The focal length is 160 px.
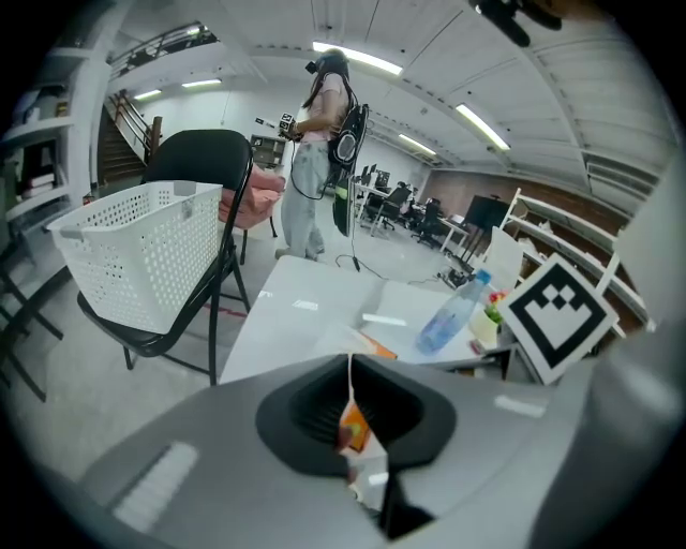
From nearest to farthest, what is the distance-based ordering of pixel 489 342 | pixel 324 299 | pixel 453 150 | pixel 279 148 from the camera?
pixel 324 299 → pixel 489 342 → pixel 279 148 → pixel 453 150

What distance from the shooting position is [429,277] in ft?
6.648

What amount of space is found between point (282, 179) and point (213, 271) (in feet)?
3.970

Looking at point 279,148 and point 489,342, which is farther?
point 279,148

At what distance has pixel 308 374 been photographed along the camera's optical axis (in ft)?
0.241

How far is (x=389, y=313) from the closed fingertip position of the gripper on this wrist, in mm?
352

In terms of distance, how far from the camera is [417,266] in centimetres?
223.4

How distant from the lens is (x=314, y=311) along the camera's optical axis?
0.358 metres

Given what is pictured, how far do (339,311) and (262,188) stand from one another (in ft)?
4.519

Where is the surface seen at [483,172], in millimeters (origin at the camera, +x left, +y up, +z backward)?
(-3666, 2789, -3174)

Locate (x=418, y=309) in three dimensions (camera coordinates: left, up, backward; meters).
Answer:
(-0.230, -0.115, -0.505)

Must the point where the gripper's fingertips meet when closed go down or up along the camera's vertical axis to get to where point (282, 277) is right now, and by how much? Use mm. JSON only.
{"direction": "up", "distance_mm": 46}

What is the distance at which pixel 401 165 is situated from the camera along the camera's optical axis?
15.694 ft

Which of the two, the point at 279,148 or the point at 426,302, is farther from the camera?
the point at 279,148

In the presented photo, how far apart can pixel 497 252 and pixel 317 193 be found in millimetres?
1220

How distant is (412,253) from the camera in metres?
2.682

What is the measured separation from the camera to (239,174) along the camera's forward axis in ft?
1.145

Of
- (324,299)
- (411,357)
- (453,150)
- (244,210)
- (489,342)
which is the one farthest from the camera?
(453,150)

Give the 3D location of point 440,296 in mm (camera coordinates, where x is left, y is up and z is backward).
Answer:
(-389, -94, -634)

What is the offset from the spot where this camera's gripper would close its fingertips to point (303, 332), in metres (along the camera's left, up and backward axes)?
(0.097, -0.062, -0.192)

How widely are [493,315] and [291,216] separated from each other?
117.6cm

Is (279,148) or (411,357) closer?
(411,357)

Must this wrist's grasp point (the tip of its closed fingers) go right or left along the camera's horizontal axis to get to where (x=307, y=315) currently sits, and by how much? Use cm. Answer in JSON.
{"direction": "left", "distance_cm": 9.9}

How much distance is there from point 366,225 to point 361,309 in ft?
10.061

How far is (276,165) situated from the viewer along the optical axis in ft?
10.315

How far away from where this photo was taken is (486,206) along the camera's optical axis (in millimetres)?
2830

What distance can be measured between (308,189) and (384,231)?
278.0 centimetres
